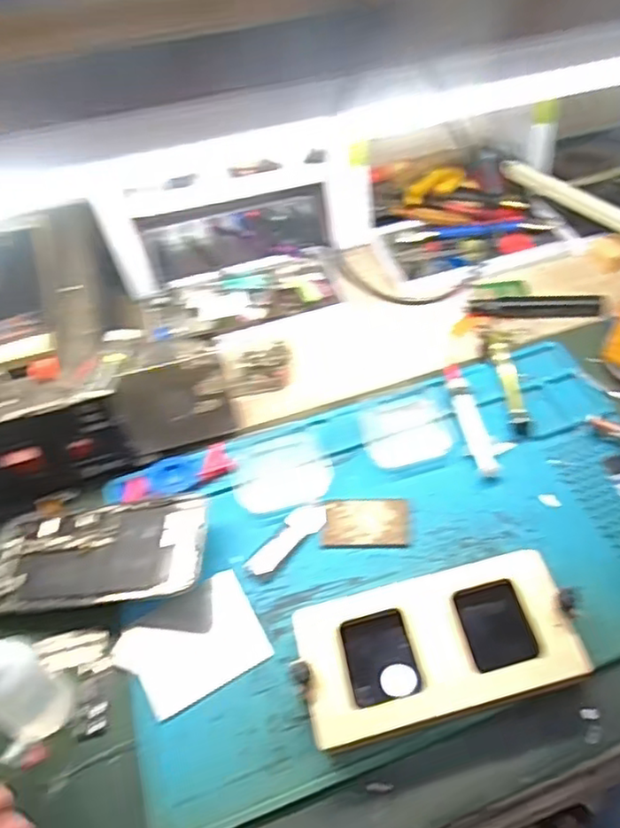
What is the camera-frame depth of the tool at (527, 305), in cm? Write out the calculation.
Edge pixels: (467, 308), (604, 305)
Real span across the line of sight ≈ 12.5 cm
Span in the image = sqrt((604 - 467)^2 + (308 - 305)^2) = 137 px
Focal length ≈ 640 px
Depth = focal length * real span / span in the image = 640 * 12.5 / 137 = 58.4 cm
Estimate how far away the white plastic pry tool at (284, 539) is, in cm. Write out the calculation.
Edge pixels: (248, 572), (323, 505)
Real span across the line of sight ≈ 6.8 cm
Span in the image = sqrt((323 - 248)^2 + (572 - 505)^2) = 101 px
Depth = focal length * real span / span in the image = 640 * 6.8 / 101 = 43.1 cm
